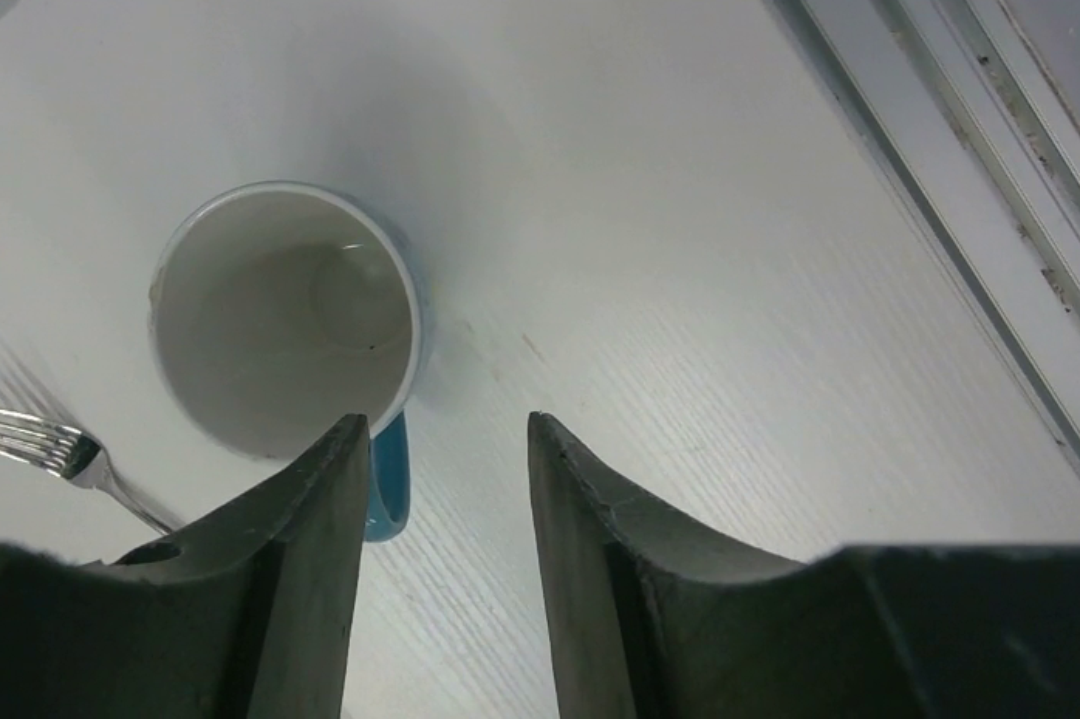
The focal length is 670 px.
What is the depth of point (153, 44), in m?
0.287
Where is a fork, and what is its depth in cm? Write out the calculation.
Location: (48, 444)
Endpoints: (63, 479), (85, 432)
Size in the image = sqrt((85 - 63)**2 + (479 - 432)**2) = 52 px
Physical size ~ 2.6 cm
Distance from the camera = focal length * physical size / size in the image = 670 * 2.6 / 52 = 33.5 cm
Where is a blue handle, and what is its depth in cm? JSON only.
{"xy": [390, 456], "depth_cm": 21.7}
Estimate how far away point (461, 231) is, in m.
0.284
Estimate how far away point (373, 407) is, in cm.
21.9
